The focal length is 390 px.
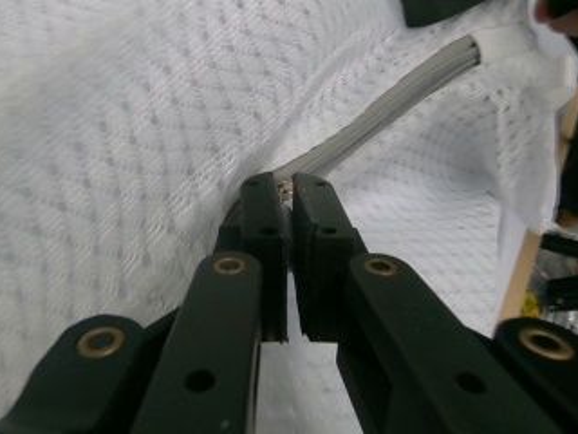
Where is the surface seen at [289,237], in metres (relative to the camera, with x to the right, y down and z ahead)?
(0.000, 0.005, 0.099)

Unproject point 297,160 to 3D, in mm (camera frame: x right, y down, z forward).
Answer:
(2, -18, 124)

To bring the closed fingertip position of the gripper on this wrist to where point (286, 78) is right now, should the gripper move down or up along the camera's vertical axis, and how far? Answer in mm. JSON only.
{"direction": "up", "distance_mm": 47}

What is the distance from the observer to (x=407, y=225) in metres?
0.15

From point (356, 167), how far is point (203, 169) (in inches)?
2.40

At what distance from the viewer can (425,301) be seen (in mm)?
67

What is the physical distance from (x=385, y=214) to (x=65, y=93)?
109mm

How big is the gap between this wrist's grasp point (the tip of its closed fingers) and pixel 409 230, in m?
0.05

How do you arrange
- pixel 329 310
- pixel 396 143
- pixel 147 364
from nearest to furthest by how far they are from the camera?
pixel 147 364
pixel 329 310
pixel 396 143

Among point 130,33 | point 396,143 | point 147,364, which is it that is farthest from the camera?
point 396,143

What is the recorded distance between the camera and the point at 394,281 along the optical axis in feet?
0.23

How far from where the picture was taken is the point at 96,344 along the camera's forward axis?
57mm

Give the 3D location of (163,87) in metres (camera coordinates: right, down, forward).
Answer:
(-0.034, -0.035, 0.105)

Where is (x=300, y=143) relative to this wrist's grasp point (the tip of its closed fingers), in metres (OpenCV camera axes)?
(0.003, -0.026, 0.015)

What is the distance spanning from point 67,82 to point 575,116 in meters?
0.35

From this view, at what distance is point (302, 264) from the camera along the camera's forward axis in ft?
0.29

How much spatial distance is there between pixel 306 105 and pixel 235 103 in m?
0.03

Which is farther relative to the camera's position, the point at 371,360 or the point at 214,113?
the point at 214,113

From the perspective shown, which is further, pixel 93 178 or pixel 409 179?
pixel 409 179

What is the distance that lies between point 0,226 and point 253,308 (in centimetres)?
6.6

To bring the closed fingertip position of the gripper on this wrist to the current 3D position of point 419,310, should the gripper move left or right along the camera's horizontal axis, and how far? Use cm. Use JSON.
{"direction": "right", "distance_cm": 2.0}

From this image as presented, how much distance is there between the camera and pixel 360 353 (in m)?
0.07

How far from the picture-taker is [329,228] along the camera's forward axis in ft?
0.27

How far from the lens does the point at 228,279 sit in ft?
0.23

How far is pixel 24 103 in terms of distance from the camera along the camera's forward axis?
0.10 metres

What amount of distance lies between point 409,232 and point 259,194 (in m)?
0.07
